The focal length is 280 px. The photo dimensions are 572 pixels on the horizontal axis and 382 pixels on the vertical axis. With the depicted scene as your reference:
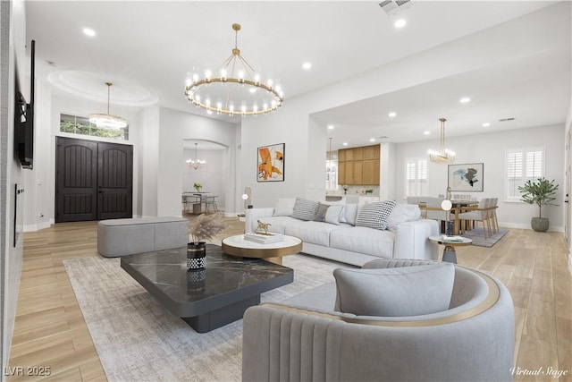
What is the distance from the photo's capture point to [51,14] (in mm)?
3611

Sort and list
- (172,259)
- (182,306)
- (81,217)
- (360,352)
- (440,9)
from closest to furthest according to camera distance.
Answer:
(360,352) < (182,306) < (172,259) < (440,9) < (81,217)

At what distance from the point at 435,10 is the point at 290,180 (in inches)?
157

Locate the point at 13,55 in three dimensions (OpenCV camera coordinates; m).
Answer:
(-1.48, -0.74, 1.51)

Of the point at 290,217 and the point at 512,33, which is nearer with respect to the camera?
the point at 512,33

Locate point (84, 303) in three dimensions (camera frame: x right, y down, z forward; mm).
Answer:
(-1742, 974, 2404)

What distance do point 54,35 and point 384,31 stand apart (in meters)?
4.74

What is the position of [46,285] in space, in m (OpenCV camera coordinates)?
(-2.42, 0.96, 2.81)

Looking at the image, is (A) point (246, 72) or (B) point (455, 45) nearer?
(B) point (455, 45)

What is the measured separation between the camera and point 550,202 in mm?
7176

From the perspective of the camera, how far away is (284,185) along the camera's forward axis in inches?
257

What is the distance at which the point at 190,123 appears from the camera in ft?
26.9

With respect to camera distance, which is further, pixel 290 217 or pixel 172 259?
pixel 290 217

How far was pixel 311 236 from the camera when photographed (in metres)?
4.00

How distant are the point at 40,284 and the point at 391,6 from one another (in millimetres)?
4859

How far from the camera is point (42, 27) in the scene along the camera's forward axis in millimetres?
3889

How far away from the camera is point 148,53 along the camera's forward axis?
454cm

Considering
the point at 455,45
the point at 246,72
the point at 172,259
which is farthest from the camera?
the point at 246,72

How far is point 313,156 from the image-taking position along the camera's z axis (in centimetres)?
616

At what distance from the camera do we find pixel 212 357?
5.53ft

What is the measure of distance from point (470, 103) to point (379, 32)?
2.78m

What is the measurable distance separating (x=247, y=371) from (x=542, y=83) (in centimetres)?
573

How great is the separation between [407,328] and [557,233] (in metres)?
8.67
